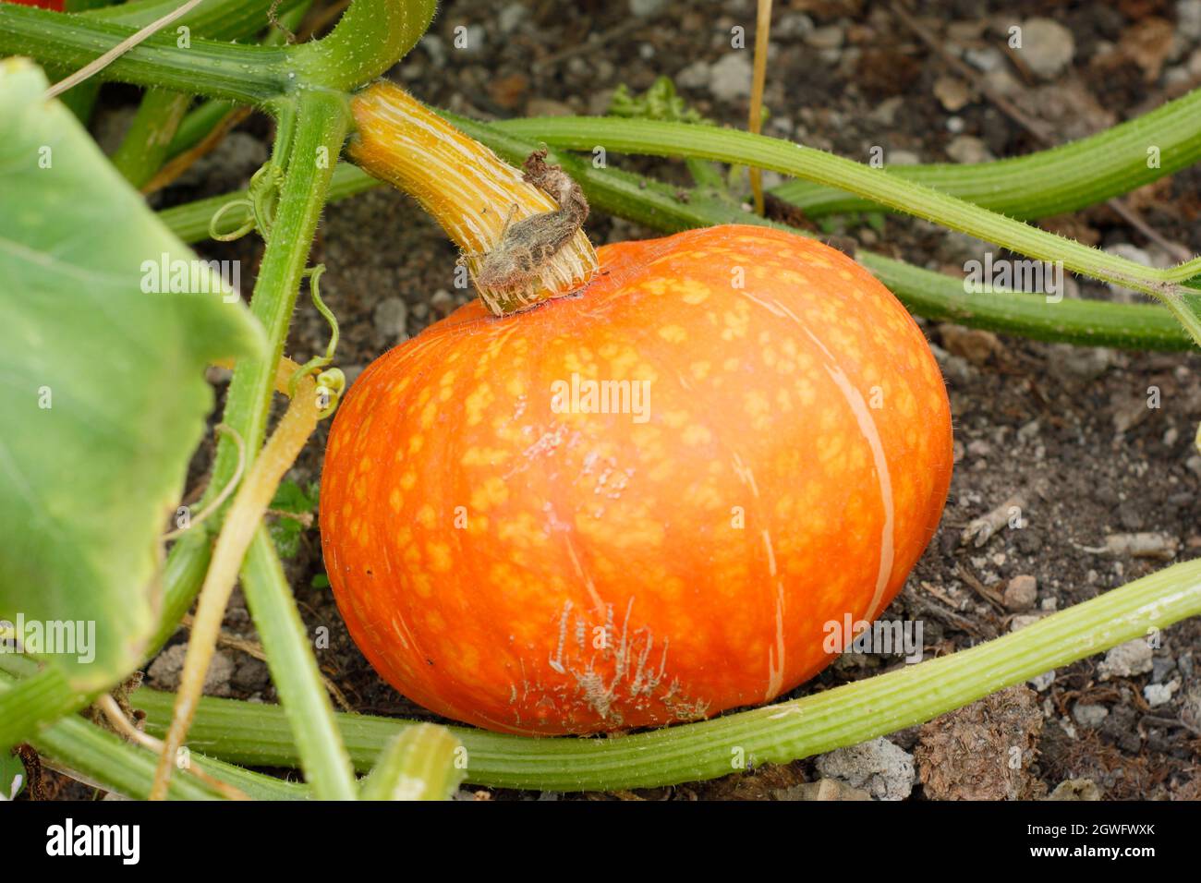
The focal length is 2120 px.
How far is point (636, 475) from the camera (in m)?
0.557
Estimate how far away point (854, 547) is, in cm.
57.6
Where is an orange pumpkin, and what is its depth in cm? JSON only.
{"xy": [637, 490], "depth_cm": 55.6}
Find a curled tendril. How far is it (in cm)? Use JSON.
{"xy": [319, 362], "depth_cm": 57.0}
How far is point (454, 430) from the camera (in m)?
0.571
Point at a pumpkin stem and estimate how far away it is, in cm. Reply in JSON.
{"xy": [477, 200], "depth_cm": 60.8}
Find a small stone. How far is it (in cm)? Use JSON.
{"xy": [983, 750], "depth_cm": 62.8}
